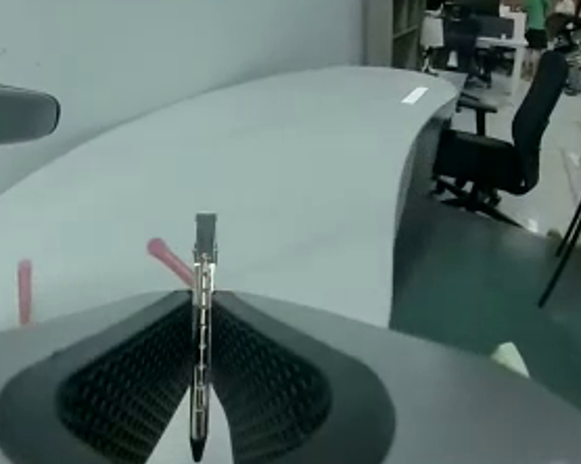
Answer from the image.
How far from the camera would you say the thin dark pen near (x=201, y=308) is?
It's 110 millimeters away.
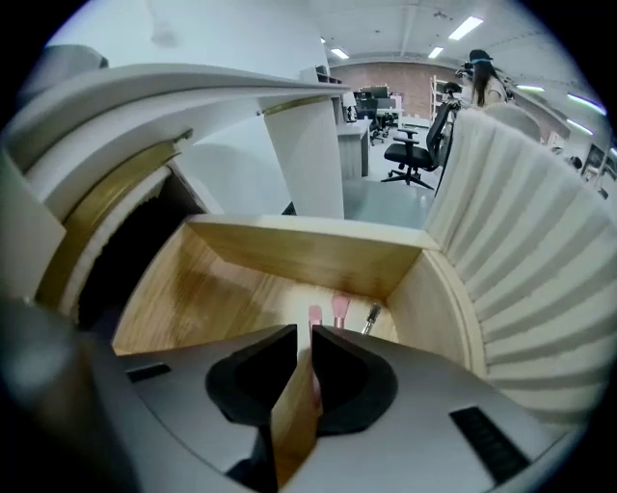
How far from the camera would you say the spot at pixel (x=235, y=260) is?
It's 207 millimeters away.
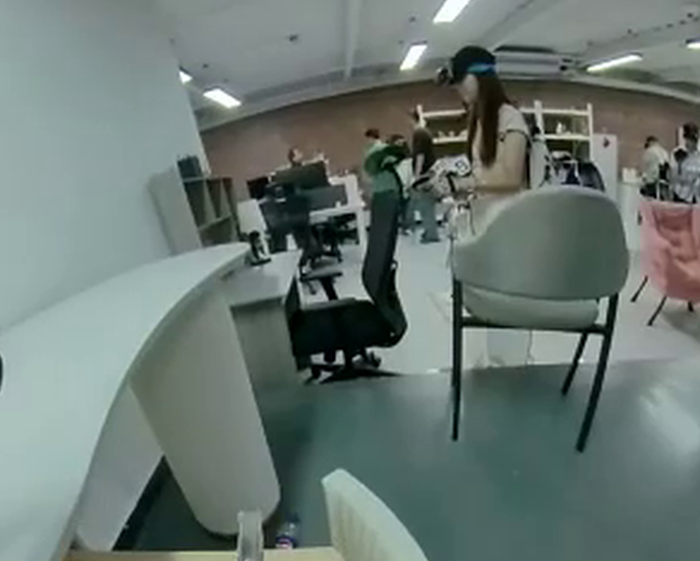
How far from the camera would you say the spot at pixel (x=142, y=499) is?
It's 882 millimeters away.
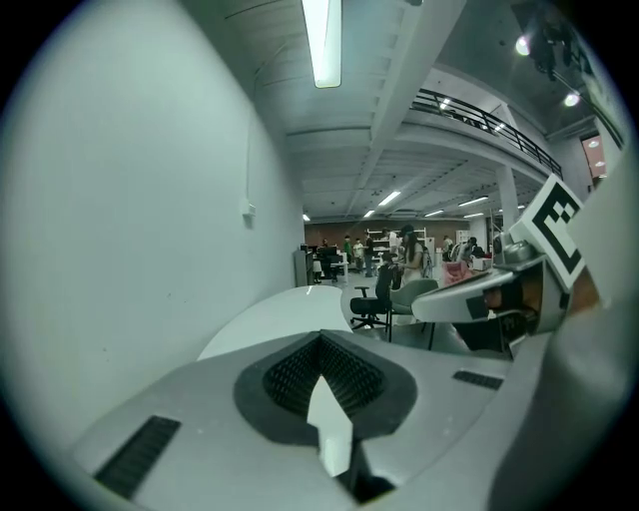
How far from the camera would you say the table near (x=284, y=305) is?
It's 854 millimeters away.
